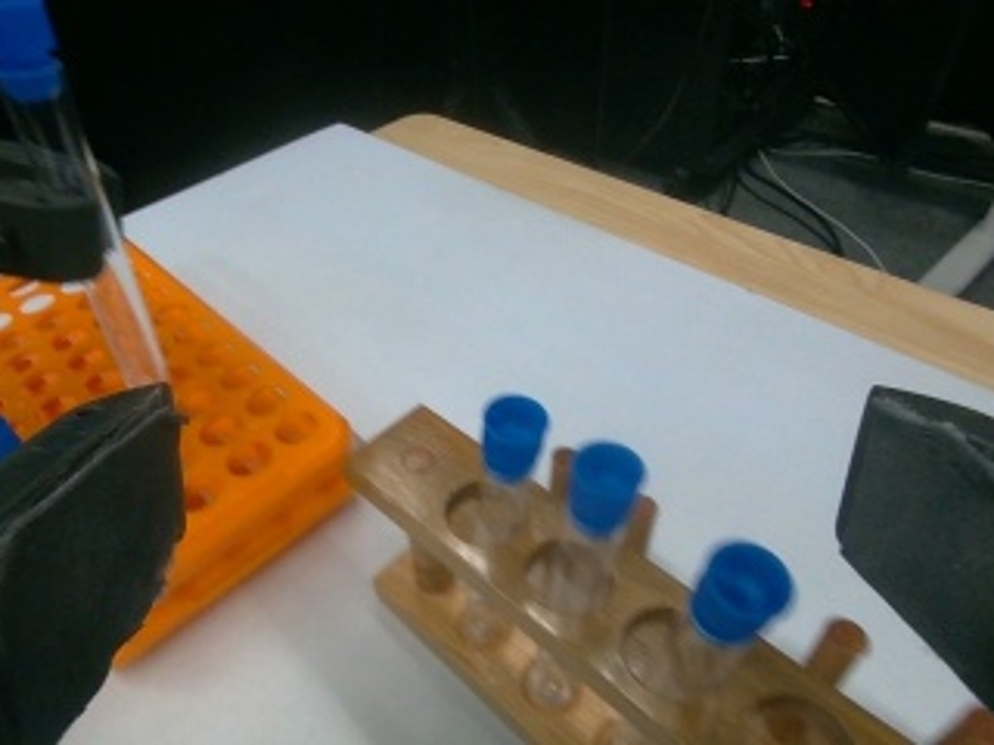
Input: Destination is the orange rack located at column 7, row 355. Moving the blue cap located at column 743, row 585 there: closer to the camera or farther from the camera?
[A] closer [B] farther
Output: B
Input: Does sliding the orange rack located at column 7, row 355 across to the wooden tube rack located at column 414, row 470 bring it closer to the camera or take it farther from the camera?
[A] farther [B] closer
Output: B
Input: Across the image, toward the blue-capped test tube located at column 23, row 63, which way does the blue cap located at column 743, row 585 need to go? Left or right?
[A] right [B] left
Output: B
